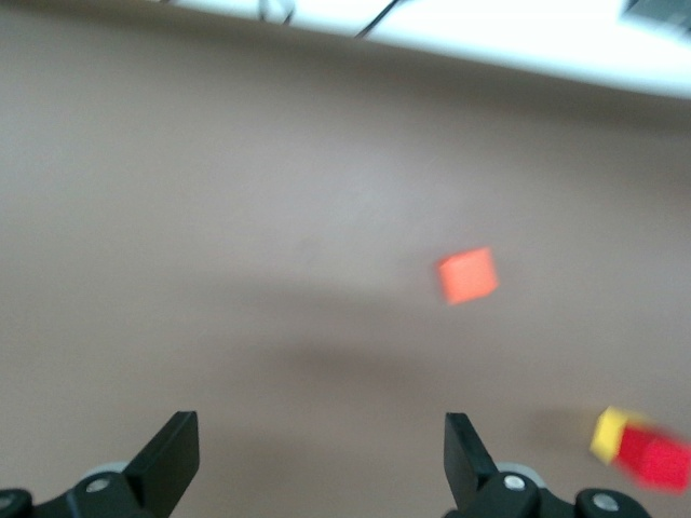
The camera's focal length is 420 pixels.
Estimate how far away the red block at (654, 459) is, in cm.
46.3
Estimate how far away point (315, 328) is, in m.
0.54
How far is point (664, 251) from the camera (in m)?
0.52
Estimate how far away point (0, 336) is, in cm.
54.5
